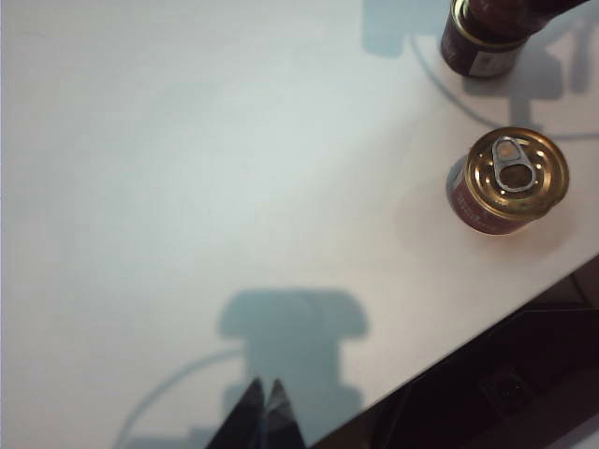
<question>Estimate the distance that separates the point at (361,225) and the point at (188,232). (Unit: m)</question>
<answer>roughly 0.114 meters</answer>
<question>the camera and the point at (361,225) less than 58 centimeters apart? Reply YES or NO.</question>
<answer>YES</answer>
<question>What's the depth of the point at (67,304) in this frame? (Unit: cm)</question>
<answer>roughly 27.7 centimeters</answer>
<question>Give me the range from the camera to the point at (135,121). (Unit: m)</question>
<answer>roughly 0.307 meters</answer>
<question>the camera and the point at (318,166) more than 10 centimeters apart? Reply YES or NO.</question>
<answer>YES</answer>
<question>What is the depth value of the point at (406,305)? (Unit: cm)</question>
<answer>roughly 25.3 centimeters</answer>
